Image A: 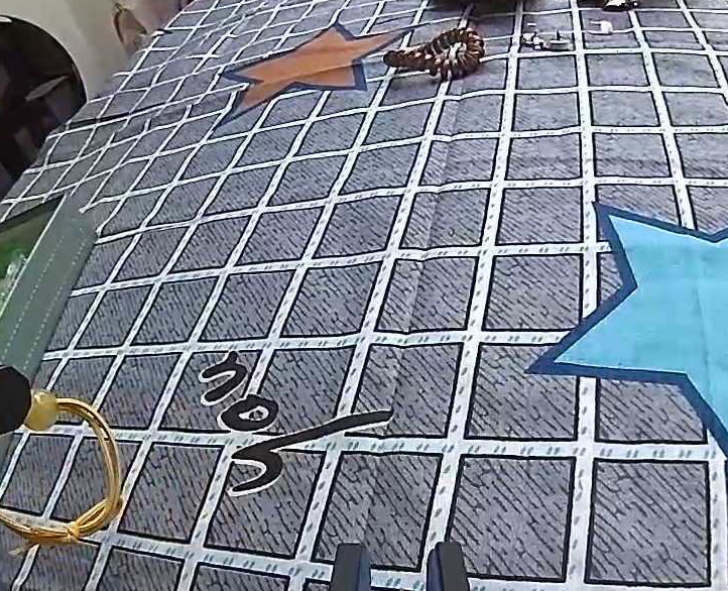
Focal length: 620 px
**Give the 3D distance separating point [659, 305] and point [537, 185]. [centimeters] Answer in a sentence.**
Point [537, 185] lies at a distance from point [659, 305] of about 8.4 cm.

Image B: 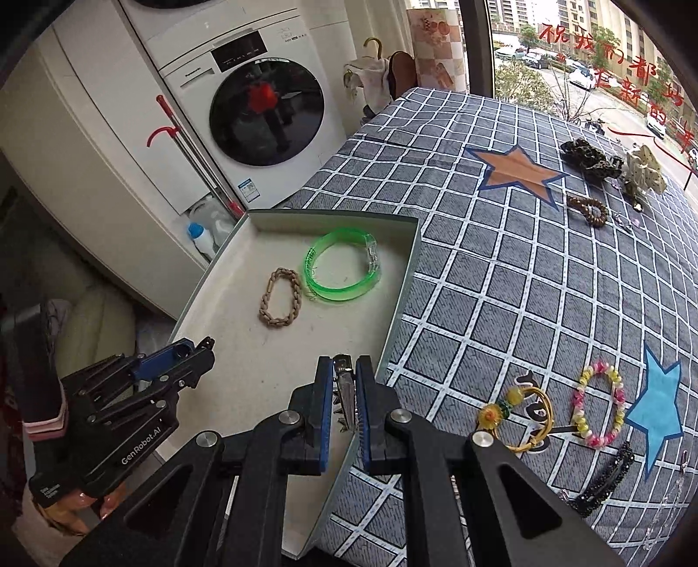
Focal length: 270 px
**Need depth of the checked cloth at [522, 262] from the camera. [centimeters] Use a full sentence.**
The camera's distance to the checked cloth at [522, 262] comes out to 21.4 cm.

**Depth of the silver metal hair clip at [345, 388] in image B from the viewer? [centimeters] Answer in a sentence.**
The camera's distance to the silver metal hair clip at [345, 388] in image B comes out to 12.3 cm.

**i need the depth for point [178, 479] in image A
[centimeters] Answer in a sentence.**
From where the picture was taken, point [178, 479] in image A is about 20.4 cm away.

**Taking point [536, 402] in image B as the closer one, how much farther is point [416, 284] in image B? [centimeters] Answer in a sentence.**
The extra depth of point [416, 284] in image B over point [536, 402] in image B is 8.1 cm.

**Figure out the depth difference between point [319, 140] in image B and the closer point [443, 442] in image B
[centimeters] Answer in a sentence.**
With point [443, 442] in image B set to zero depth, point [319, 140] in image B sits at 102.3 cm.

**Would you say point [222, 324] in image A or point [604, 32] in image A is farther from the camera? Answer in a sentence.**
Of point [222, 324] in image A and point [604, 32] in image A, the one with the larger depth is point [604, 32] in image A.

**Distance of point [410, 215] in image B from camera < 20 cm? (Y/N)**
N.

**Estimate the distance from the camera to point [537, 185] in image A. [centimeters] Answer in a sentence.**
Point [537, 185] in image A appears at a camera distance of 25.8 cm.

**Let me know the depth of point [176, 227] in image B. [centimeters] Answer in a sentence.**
The range from the camera to point [176, 227] in image B is 88.6 cm.

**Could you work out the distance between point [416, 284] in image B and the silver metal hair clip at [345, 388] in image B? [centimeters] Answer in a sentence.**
The Euclidean distance from point [416, 284] in image B to the silver metal hair clip at [345, 388] in image B measures 14.0 cm.

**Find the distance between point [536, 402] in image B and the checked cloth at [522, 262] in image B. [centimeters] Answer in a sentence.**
Between point [536, 402] in image B and the checked cloth at [522, 262] in image B, the distance is 13.1 cm.

